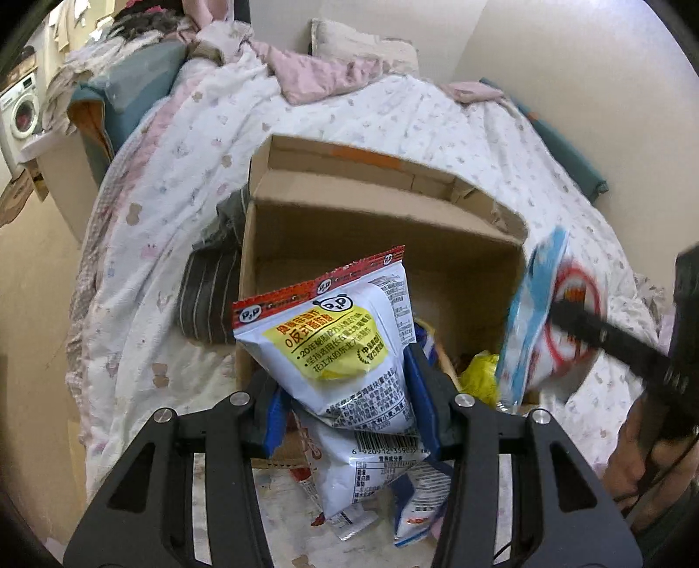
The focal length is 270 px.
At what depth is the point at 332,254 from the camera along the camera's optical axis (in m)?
0.27

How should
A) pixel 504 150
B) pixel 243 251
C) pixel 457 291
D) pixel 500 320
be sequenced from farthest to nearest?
1. pixel 504 150
2. pixel 457 291
3. pixel 500 320
4. pixel 243 251

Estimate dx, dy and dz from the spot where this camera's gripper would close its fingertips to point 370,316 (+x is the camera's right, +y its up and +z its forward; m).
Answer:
(0.007, 0.023, -0.040)

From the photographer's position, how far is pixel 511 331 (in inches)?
5.48

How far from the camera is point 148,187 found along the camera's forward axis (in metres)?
0.25

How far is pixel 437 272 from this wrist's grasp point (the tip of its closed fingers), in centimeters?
23.4

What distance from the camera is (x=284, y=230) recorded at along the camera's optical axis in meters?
0.22

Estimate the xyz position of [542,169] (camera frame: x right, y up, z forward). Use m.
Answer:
(0.709, 0.411, 0.750)

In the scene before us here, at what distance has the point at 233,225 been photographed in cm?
24.2

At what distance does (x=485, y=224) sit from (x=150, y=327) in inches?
15.42

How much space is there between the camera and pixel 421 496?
16.4 centimetres

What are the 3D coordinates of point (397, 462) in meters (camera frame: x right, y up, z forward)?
(0.018, -0.070, 0.085)

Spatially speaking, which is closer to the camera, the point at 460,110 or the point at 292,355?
the point at 292,355

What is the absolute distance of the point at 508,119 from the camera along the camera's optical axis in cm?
82.5

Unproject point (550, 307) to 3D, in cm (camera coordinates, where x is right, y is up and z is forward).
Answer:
(11.8, -1.6, 12.7)

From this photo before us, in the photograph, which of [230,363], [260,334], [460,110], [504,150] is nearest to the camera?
[260,334]

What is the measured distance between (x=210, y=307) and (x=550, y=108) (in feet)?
4.86

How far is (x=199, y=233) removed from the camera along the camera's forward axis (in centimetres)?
30.0

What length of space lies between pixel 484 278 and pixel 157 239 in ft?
1.34

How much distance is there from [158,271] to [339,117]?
504 millimetres

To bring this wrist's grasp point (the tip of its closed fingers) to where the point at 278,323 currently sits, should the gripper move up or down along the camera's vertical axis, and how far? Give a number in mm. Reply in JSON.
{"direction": "up", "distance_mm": 22}

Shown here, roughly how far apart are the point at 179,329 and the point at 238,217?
131 mm

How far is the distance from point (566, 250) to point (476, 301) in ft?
0.66

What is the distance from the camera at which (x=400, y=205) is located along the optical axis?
0.804ft

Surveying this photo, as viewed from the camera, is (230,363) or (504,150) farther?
(504,150)

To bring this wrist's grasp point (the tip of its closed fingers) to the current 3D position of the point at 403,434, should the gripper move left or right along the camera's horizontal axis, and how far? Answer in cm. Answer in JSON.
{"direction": "right", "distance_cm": 2.0}

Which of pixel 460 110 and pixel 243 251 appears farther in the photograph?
pixel 460 110
